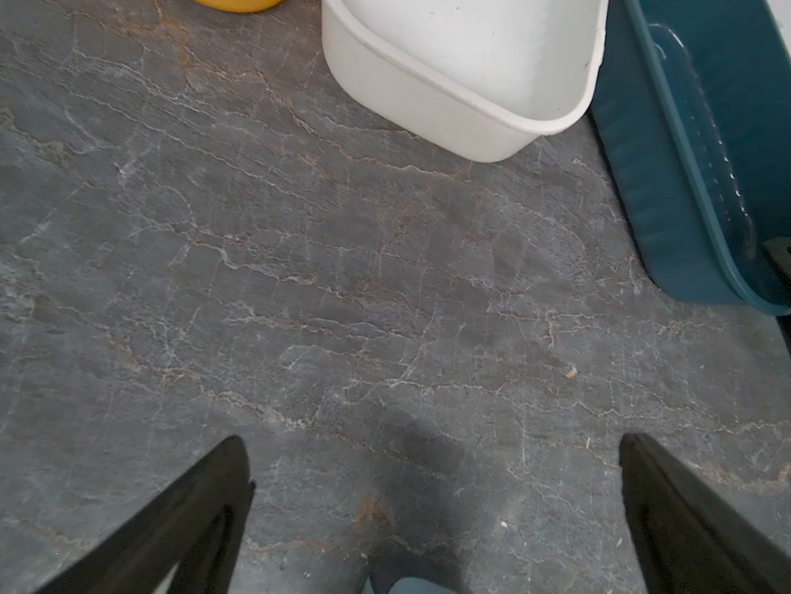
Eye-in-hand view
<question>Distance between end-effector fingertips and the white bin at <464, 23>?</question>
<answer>277 mm.</answer>
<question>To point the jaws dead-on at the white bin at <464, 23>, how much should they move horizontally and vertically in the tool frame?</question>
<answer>Right by 26 mm; up by 100 mm.</answer>
